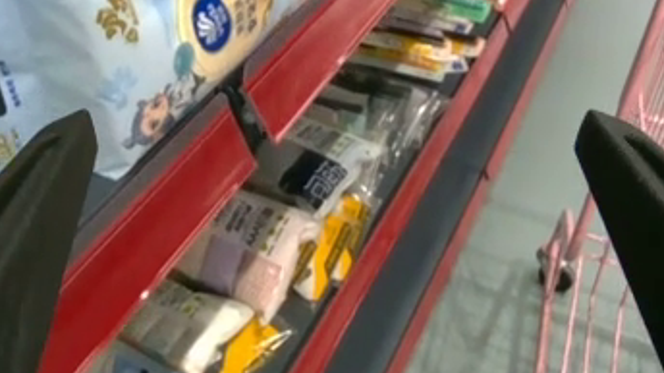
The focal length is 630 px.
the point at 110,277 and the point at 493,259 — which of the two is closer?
the point at 110,277

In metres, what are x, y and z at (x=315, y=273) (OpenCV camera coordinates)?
(-0.021, 0.099, 0.730)

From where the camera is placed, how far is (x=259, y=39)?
34.4cm

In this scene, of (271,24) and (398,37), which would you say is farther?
(398,37)

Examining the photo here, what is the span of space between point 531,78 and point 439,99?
2.382ft

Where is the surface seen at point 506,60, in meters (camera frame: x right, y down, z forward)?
(0.433, -0.314, 1.611)

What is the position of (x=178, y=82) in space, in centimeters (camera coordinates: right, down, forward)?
(-7.0, -4.7, 28.4)

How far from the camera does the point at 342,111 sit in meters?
0.88

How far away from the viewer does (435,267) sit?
121.6 cm

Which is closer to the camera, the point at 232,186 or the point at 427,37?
the point at 232,186

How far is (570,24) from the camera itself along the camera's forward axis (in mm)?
2000

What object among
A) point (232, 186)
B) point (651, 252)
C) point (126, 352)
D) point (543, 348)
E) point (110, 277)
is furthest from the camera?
point (543, 348)

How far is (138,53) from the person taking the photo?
255mm

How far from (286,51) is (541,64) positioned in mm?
1404

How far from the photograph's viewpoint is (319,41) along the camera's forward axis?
0.40 metres

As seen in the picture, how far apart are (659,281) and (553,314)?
1278 millimetres

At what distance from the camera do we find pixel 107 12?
9.23 inches

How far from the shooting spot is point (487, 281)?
53.27 inches

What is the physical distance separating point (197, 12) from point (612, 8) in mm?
2110

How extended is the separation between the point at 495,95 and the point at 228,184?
4.270 feet

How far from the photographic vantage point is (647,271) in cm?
11.0

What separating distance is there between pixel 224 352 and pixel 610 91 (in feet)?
4.93

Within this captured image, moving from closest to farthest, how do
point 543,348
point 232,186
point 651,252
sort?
point 651,252 → point 232,186 → point 543,348
